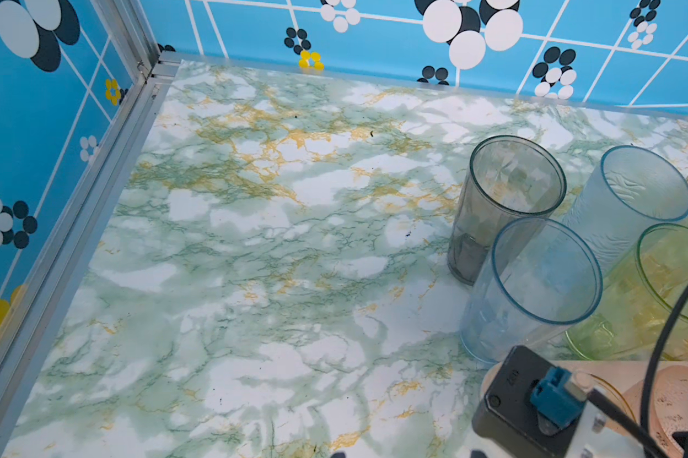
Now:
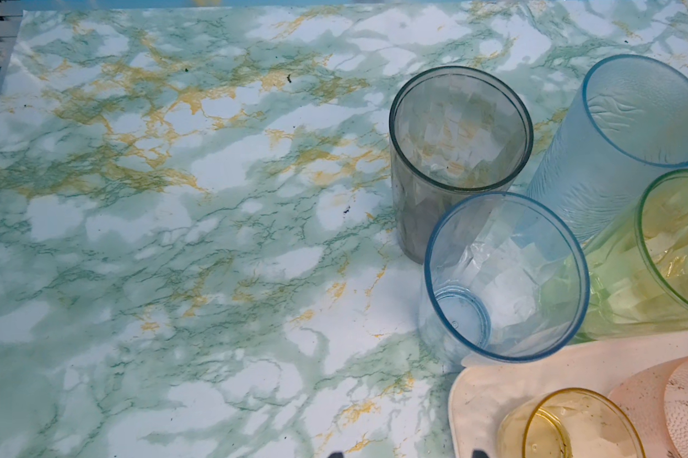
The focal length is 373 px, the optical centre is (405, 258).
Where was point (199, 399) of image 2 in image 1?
[283, 356]
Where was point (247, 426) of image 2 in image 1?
[318, 383]
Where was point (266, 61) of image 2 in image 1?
[355, 119]
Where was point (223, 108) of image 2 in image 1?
[320, 147]
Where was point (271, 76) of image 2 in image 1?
[358, 130]
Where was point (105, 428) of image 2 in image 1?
[208, 366]
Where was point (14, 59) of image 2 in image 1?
[171, 91]
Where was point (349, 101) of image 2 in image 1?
[416, 156]
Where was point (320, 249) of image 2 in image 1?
[386, 260]
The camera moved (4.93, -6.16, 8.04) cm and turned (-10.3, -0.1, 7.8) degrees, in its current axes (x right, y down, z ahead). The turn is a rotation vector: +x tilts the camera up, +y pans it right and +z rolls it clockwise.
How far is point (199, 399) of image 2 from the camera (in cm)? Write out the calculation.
Same point in image 1: (283, 356)
Lens distortion: small, but non-square pixels can throw off triangulation
Depth by eye ≈ 28.0 cm
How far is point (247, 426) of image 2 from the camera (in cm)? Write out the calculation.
Same point in image 1: (318, 383)
Lens distortion: small, but non-square pixels can throw off triangulation
Depth by eye ≈ 27.6 cm
